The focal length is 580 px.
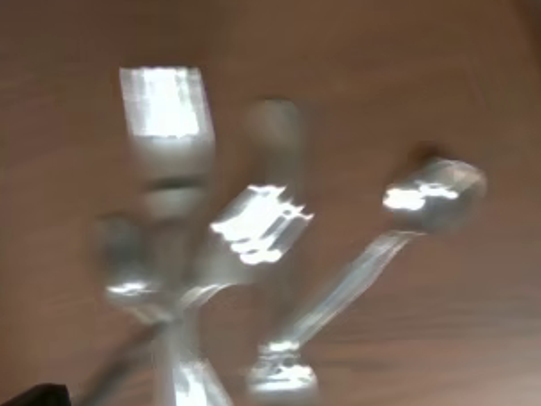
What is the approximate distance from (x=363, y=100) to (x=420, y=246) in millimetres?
76

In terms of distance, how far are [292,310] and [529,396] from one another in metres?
0.12

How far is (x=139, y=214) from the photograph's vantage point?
29.1 centimetres

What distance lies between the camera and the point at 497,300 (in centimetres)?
26.6

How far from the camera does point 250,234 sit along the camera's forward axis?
0.28 metres

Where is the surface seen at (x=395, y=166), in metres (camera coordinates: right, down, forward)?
(0.061, -0.018, 0.273)

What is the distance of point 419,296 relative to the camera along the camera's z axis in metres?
0.27

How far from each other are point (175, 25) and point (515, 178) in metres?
0.18

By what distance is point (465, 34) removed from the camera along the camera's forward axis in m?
0.27

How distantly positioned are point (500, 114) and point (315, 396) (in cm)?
16.2

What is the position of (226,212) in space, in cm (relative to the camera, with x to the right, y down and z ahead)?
(-2.0, 0.5, 28.5)

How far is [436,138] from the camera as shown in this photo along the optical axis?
0.27 metres

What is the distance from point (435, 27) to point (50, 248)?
216mm

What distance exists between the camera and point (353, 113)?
0.28 meters

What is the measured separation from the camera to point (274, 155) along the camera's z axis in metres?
0.28

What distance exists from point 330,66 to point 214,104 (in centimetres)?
5.9

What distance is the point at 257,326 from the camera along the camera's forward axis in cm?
28.2

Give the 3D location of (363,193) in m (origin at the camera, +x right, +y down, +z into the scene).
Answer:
(0.046, -0.005, 0.275)

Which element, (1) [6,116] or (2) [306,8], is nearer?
(2) [306,8]

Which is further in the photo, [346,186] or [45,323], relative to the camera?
[45,323]
